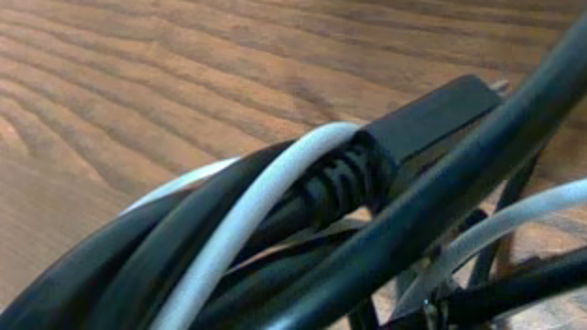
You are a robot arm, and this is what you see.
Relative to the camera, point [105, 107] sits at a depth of 30.4 cm.
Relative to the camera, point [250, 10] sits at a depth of 24.7 cm.
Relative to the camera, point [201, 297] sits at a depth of 7.5 cm.
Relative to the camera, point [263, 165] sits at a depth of 9.0 cm.
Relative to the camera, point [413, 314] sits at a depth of 8.6 cm.
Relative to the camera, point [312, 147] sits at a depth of 9.2 cm.
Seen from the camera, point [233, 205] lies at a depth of 8.4 cm.
